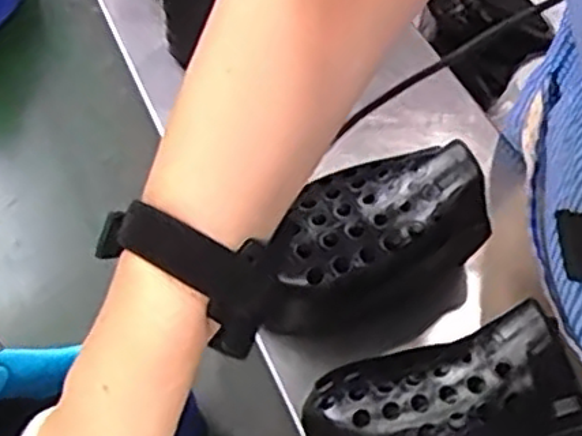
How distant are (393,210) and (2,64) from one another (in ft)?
1.362

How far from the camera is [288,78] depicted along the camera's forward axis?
29.8cm

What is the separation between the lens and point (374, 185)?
0.470 metres

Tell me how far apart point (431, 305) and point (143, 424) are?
260 mm

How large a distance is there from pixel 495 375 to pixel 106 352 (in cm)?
21.4

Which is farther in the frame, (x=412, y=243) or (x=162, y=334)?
(x=412, y=243)

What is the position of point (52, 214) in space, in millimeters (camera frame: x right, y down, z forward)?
(-180, -3, 601)

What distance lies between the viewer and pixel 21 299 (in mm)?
562

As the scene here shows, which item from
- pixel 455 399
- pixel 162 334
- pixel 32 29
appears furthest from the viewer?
pixel 32 29

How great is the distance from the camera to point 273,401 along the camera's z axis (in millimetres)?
508

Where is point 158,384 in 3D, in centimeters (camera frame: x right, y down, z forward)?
(-5.0, 6.2, 29.9)

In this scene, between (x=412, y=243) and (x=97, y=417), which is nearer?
(x=97, y=417)

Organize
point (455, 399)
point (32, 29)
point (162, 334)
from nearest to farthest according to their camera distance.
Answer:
point (162, 334), point (455, 399), point (32, 29)

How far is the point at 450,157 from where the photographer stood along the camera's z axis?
456 mm

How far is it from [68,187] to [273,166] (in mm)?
347

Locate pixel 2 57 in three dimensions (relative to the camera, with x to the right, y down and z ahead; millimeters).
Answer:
(-257, -142, 703)

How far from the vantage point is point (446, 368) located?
43.4 cm

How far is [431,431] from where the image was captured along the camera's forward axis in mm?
424

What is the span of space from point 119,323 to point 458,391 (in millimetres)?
201

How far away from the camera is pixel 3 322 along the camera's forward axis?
0.552 meters

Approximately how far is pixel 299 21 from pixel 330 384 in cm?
23.7

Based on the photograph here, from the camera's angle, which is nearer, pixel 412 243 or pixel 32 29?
pixel 412 243

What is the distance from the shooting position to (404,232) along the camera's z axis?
460 mm
